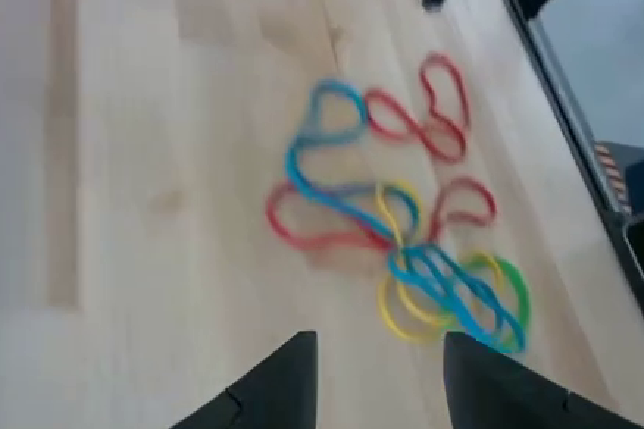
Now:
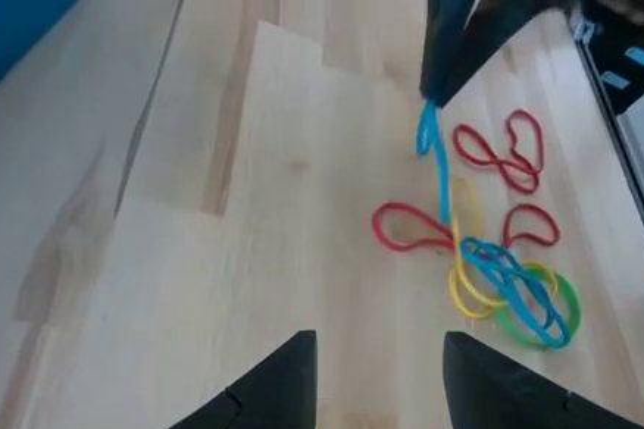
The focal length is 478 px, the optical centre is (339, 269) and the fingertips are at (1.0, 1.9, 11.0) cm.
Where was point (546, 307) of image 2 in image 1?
[494, 309]
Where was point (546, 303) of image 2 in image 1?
[493, 304]
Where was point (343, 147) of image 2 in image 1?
[227, 156]
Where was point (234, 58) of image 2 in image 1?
[53, 57]
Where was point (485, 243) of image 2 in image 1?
[416, 248]
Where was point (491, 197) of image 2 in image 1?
[416, 181]
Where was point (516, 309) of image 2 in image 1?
[463, 322]
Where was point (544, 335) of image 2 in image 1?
[498, 344]
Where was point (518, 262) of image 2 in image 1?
[456, 262]
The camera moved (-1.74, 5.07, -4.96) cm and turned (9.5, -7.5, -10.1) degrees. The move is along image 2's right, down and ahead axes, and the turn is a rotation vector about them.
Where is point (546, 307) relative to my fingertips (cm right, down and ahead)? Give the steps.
In image 1: (494, 309)
Lens distortion: small
Corrected for the turn = (494, 309) rotated by (-9.5, 7.5, 10.1) degrees = (555, 430)
Parallax in y = 430 − 307 = 123 px
Pixels from centre = 430 − 269 = 161 px
Depth = (focal length × move down − pixels from centre × move ahead) ÷ parallax = (478 × 5.07 − 161 × (-4.96)) ÷ 123 = (2423.46 − (-798.56)) ÷ 123 = 3222.02 ÷ 123 = 26.2 cm
Right of the camera = (x − centre x) × depth ÷ focal length = (546 − 339) × 26.2 ÷ 478 = 11.3 cm
Down from the camera = (y − centre y) × depth ÷ focal length = (307 − 269) × 26.2 ÷ 478 = 2.1 cm
From the fingertips = (right, down, depth) − fingertips = (11.3, 2.1, 26.2) − (1.0, 1.9, 11.0) = (10.3, 0.2, 15.2) cm
Between the fingers? no
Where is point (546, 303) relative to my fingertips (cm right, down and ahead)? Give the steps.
In image 1: (493, 304)
Lens distortion: small
Corrected for the turn = (493, 304) rotated by (-9.5, 7.5, 10.1) degrees = (555, 424)
Parallax in y = 424 − 303 = 121 px
Pixels from centre = 424 − 269 = 155 px
Depth = (focal length × move down − pixels from centre × move ahead) ÷ parallax = (478 × 5.07 − 155 × (-4.96)) ÷ 121 = (2423.46 − (-768.8)) ÷ 121 = 3192.26 ÷ 121 = 26.4 cm
Right of the camera = (x − centre x) × depth ÷ focal length = (546 − 339) × 26.4 ÷ 478 = 11.4 cm
Down from the camera = (y − centre y) × depth ÷ focal length = (303 − 269) × 26.4 ÷ 478 = 1.9 cm
From the fingertips = (right, down, depth) − fingertips = (11.4, 1.9, 26.4) − (1.0, 1.9, 11.0) = (10.4, 0.0, 15.4) cm
Between the fingers? no
